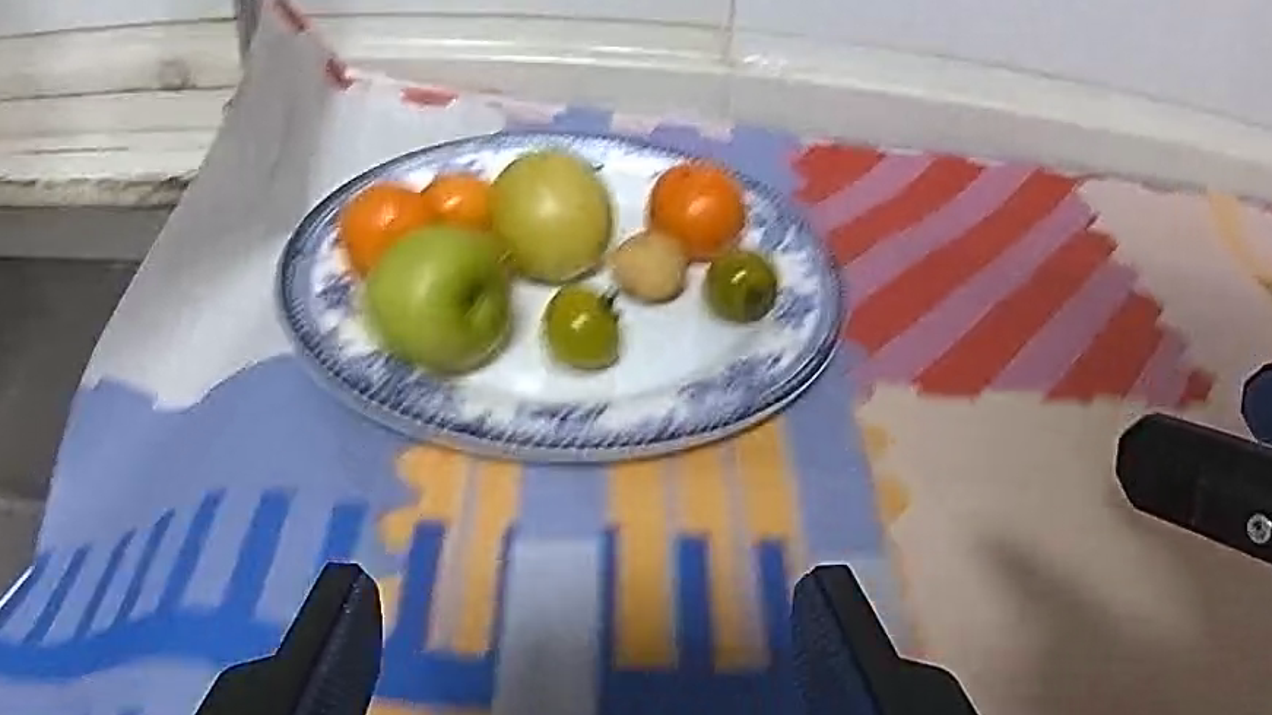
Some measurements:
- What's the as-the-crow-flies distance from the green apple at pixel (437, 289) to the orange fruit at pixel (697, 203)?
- 12.2 centimeters
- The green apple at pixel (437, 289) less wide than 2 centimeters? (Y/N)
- N
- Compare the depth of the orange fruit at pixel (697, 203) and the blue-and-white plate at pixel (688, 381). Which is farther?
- the orange fruit
